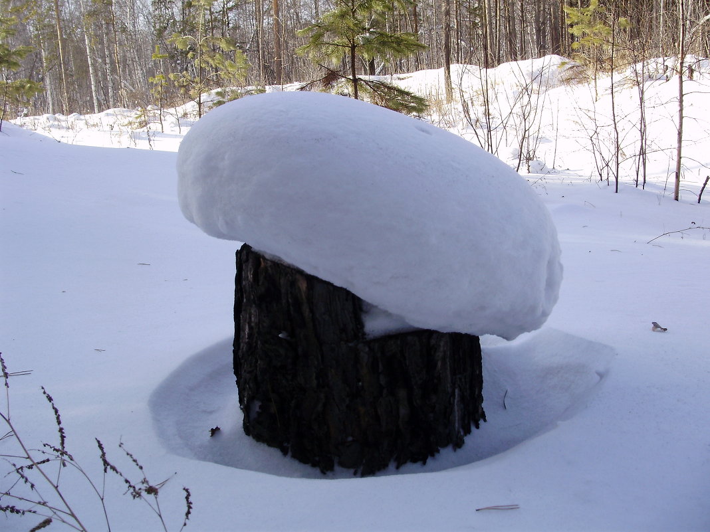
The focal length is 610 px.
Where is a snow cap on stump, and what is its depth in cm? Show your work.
Location: (376, 208)
Edges: (186, 135), (558, 279)
Apparent size = √((558 - 186)² + (279 - 135)²) = 399 px
Real size ≈ 67.0 cm
Depth = focal length × real size / apparent size = 610 × 67.0 / 399 = 102.4 cm
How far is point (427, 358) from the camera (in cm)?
110.0
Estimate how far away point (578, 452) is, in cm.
101.5
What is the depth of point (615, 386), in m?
1.165
